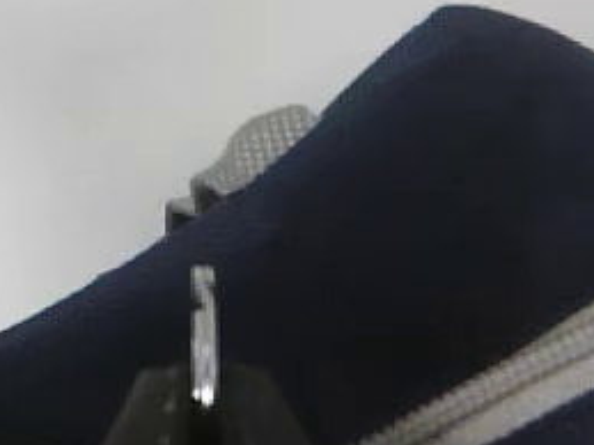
I want the depth gap: how far behind the spot at pixel column 166, row 395 is the spot at pixel column 12, row 12, in mm? 371
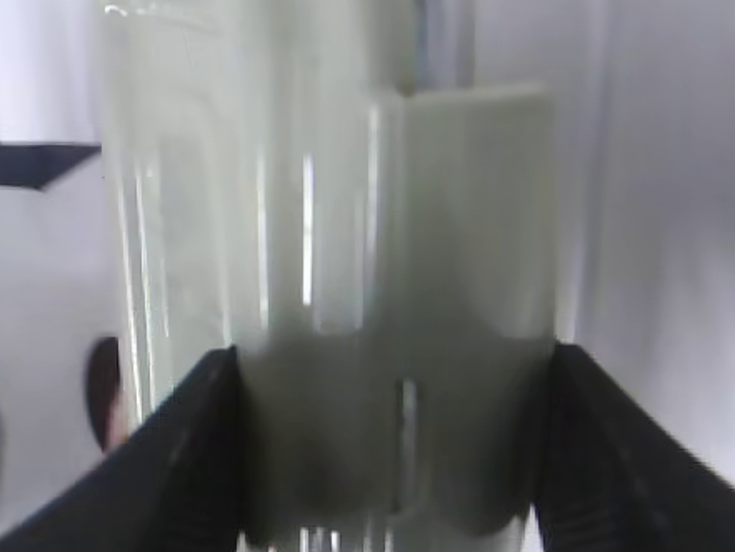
I want the depth gap: how far behind the spot at pixel column 269, row 519 is the spot at pixel column 99, row 391, in mm? 251
